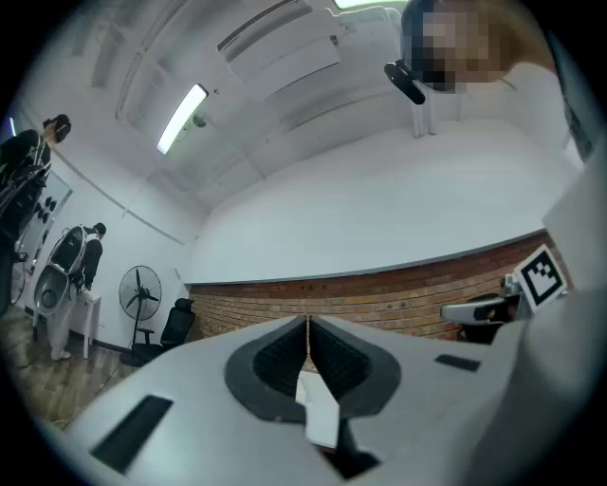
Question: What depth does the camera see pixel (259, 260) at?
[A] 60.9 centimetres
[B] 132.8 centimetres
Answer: B

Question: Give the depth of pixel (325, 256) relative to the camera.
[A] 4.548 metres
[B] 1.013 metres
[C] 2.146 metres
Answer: B

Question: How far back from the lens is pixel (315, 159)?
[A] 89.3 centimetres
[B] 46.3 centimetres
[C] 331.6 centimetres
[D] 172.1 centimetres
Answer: D

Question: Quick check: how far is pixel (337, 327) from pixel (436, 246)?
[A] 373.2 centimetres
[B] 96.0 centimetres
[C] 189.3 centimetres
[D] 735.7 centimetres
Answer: B

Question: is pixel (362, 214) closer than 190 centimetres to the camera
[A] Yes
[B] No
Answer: A

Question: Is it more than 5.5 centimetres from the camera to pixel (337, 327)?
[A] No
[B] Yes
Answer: B

